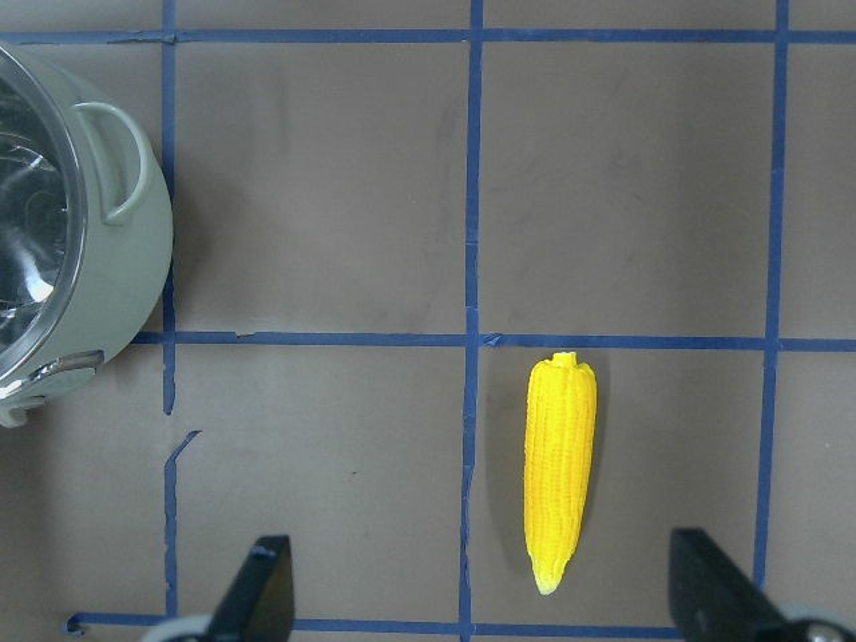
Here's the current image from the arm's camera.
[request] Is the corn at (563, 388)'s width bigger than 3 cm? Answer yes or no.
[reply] Yes
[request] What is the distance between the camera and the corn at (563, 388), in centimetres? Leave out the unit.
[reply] 45.3
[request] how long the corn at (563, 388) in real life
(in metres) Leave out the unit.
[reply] 0.189
